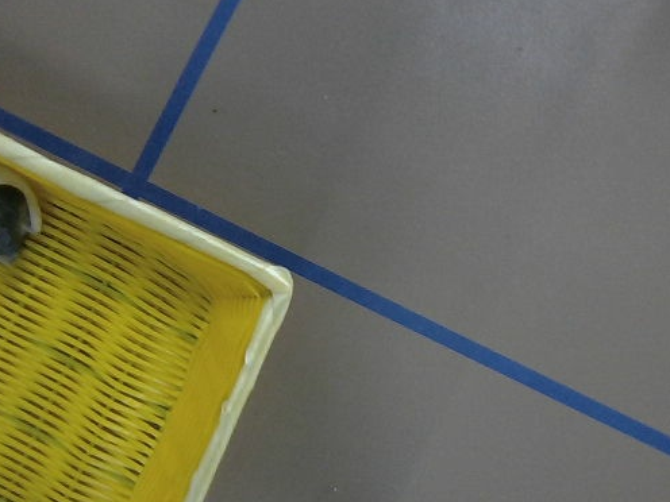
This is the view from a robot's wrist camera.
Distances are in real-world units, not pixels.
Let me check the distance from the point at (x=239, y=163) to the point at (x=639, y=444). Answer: The point at (x=639, y=444) lies at a distance from the point at (x=239, y=163) of about 282 mm.
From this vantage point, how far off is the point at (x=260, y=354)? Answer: Seen from the camera, the point at (x=260, y=354) lies at a depth of 277 mm.
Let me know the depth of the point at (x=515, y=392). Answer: From the lens, the point at (x=515, y=392) is about 354 mm away.
